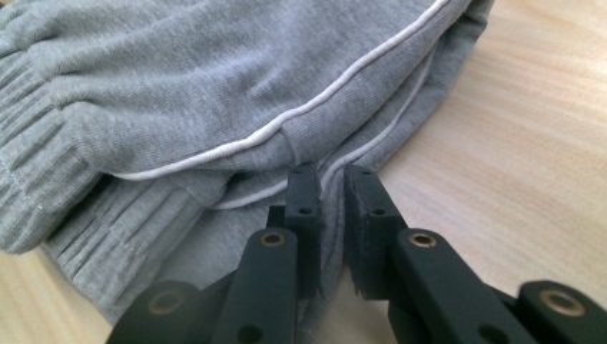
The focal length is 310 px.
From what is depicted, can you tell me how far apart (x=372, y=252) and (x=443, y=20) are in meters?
0.069

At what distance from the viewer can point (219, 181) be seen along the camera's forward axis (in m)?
0.092

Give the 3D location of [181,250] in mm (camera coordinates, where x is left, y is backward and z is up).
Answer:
(39, -99, -25)

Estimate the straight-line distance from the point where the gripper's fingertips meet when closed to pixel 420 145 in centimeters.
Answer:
4.0

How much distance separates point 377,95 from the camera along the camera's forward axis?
92 mm

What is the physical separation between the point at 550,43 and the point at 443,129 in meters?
0.065

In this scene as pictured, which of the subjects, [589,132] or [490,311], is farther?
[589,132]

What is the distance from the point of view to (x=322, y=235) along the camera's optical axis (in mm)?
94

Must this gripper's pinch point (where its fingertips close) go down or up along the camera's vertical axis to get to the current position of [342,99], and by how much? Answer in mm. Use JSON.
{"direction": "up", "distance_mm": 27}

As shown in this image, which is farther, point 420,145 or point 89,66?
point 420,145

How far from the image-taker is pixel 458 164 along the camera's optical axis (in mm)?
119

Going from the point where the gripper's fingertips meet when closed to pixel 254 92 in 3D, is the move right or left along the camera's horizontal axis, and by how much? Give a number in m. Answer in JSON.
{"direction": "left", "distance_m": 0.023}

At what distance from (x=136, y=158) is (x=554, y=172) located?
0.459 feet

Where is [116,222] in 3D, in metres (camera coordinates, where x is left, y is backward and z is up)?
(0.057, -0.095, -0.016)

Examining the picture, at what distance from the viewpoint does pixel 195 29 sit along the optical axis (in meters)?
0.092

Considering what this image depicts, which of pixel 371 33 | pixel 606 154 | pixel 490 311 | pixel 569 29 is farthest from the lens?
pixel 569 29

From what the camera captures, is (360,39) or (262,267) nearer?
(262,267)

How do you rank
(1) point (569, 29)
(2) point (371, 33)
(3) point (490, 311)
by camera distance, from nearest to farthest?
(3) point (490, 311) → (2) point (371, 33) → (1) point (569, 29)

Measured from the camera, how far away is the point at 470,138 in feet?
0.402

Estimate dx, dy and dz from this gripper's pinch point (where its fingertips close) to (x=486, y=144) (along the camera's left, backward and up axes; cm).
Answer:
(-6.3, -0.8, 1.7)

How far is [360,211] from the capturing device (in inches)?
3.04

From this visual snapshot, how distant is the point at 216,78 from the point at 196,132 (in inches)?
0.66

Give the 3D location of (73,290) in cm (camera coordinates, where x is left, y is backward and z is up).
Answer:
(8.7, -11.7, -4.5)

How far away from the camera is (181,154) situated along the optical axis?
0.086 m

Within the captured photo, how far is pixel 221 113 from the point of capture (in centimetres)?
8.9

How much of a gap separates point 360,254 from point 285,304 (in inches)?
1.21

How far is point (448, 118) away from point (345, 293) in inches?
3.23
